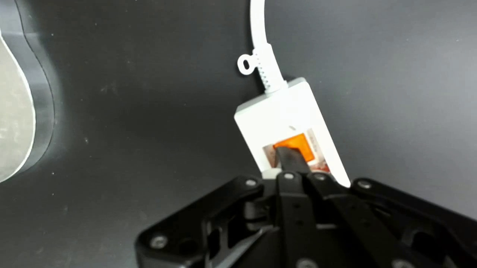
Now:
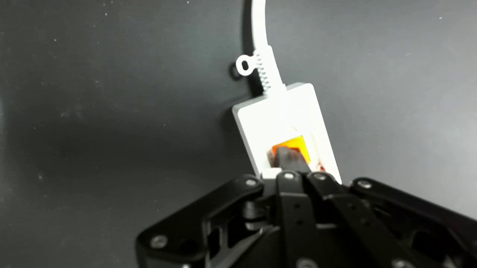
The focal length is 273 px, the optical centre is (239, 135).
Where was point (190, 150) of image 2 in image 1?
[207, 130]
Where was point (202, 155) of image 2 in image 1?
[217, 135]
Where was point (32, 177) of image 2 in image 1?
[80, 140]
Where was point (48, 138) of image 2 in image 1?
[91, 109]
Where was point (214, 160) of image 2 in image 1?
[229, 142]
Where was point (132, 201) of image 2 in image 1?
[156, 169]
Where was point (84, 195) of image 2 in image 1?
[118, 159]
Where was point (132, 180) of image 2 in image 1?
[156, 151]
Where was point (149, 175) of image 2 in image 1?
[171, 149]
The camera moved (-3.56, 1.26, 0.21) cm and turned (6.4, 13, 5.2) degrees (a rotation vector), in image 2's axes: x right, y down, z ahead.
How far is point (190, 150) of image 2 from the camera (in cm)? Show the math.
Same point in image 1: (207, 130)
Lens distortion: small
Corrected for the turn = (207, 130) rotated by (-6.4, -13, -5.2) degrees = (142, 167)
Parallax in x = 142 - 190 = -48 px
Pixels from centre = 142 - 239 = -97 px
Depth = (focal length * move right - pixels from centre * move ahead) / parallax = (273 * (-3.56) - (-97) * 0.21) / (-48) = (-971.88 - (-20.37)) / (-48) = -951.51 / (-48) = 19.8 cm
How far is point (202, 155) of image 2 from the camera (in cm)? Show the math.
Same point in image 1: (217, 135)
Lens distortion: small
Corrected for the turn = (217, 135) rotated by (-6.4, -13, -5.2) degrees = (154, 171)
Parallax in x = 154 - 202 = -48 px
Pixels from centre = 154 - 239 = -85 px
Depth = (focal length * move right - pixels from centre * move ahead) / parallax = (273 * (-3.56) - (-85) * 0.21) / (-48) = (-971.88 - (-17.85)) / (-48) = -954.03 / (-48) = 19.9 cm
